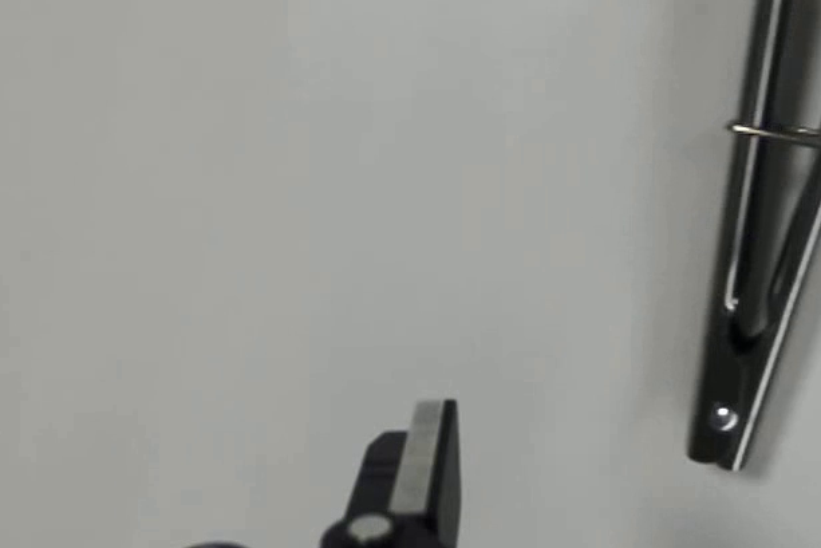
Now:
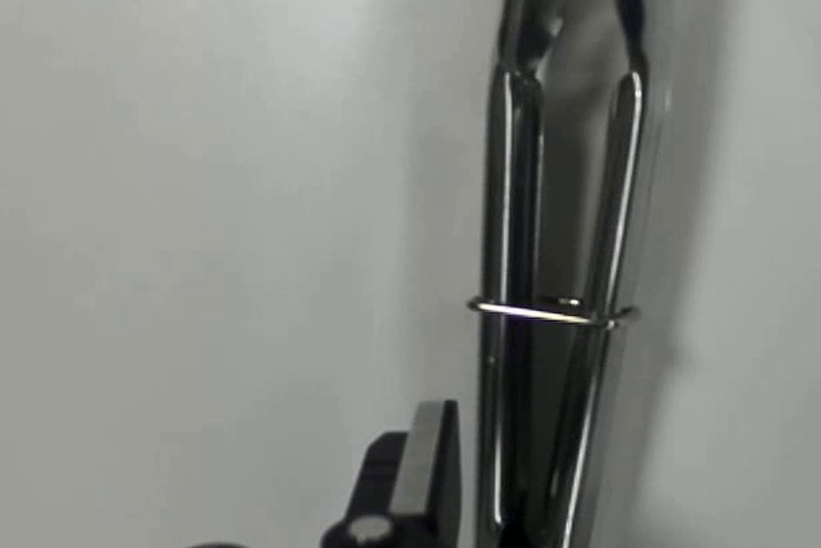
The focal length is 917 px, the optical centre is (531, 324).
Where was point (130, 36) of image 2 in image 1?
out of view
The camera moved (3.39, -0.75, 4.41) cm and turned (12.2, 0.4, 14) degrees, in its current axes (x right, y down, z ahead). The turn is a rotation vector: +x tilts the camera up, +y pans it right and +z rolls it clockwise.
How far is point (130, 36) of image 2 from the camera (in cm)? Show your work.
In image 1: out of view, so can't triangulate
Estimated depth: about 19.5 cm
